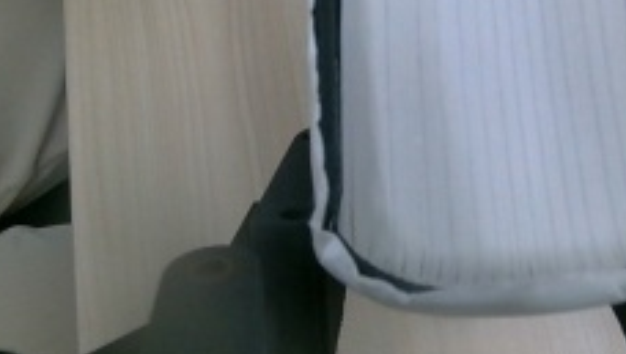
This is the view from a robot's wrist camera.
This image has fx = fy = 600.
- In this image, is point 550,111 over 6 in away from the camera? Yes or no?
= no
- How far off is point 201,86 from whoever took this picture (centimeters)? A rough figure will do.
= 30
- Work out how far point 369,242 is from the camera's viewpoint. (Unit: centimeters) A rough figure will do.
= 8
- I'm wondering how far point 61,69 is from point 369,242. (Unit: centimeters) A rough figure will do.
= 39
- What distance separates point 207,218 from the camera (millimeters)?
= 281
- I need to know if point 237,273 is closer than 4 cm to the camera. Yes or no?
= no
